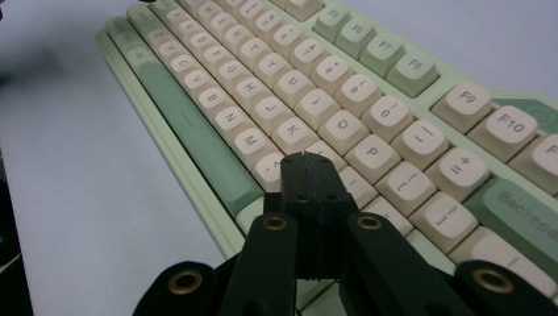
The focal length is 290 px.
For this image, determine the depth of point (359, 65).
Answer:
153 mm from the camera.
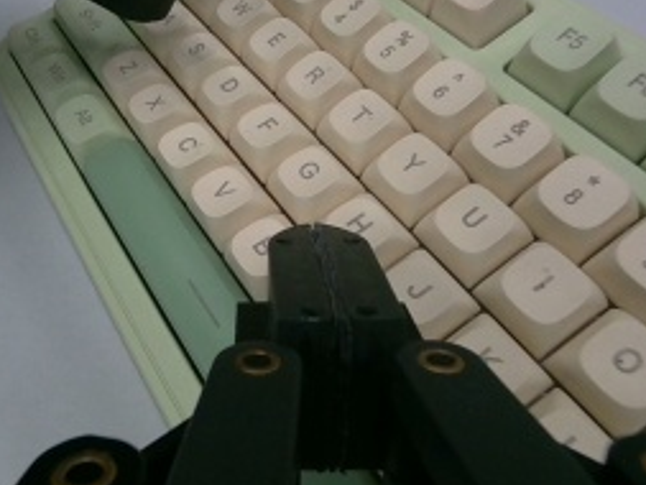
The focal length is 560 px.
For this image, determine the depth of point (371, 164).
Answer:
132 mm from the camera.
